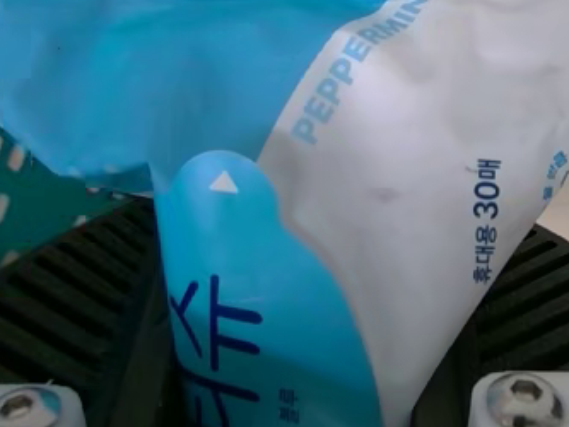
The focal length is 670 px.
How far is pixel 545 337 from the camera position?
83mm

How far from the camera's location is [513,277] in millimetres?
94

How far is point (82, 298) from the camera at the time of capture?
9.6 cm

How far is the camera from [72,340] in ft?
0.292

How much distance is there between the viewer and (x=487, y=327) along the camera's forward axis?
0.087m

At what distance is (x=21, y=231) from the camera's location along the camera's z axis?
468 millimetres

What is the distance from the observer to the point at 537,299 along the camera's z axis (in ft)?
0.292
